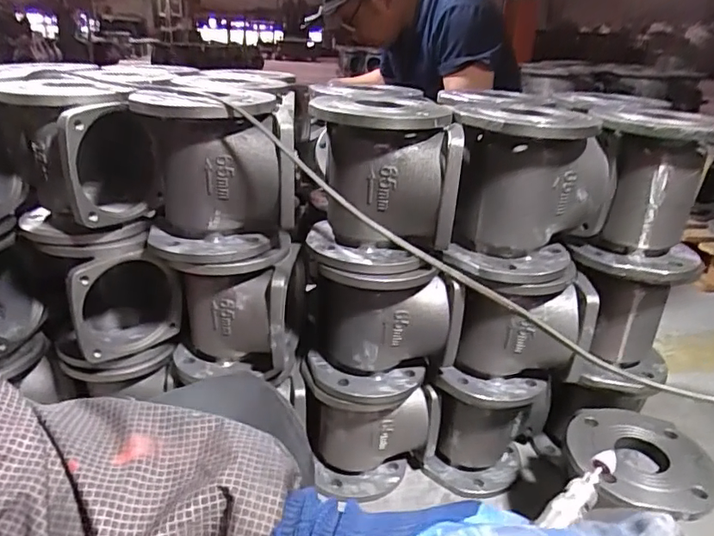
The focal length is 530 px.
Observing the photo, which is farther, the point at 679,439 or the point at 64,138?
the point at 679,439

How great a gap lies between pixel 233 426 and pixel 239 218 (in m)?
0.451

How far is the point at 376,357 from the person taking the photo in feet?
2.466

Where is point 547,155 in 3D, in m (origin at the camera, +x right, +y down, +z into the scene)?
(0.224, -0.132, 0.624)

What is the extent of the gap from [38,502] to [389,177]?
48.8 centimetres

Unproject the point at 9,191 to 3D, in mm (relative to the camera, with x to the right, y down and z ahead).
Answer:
(-493, -108, 750)

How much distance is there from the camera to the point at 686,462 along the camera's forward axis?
66.3cm

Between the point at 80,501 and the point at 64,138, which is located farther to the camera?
the point at 64,138

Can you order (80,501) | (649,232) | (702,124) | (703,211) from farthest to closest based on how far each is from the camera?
(703,211)
(649,232)
(702,124)
(80,501)

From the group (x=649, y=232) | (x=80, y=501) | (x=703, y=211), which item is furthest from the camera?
(x=703, y=211)

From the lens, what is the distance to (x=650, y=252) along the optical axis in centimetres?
70.9

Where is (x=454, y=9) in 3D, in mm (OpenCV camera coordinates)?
(208, -551, 1132)

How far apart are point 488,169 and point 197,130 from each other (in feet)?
1.205

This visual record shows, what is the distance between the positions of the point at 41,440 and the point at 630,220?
68.9 centimetres

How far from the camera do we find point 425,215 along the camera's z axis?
0.648 meters

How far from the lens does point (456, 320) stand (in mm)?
745

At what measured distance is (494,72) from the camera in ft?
3.834

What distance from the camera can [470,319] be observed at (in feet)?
2.413

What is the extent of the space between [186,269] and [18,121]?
0.301 metres

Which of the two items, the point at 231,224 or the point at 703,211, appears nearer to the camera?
the point at 231,224

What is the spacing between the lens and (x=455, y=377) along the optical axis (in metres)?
0.779

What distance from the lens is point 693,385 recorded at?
1.123 metres

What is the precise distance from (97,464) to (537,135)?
20.78 inches
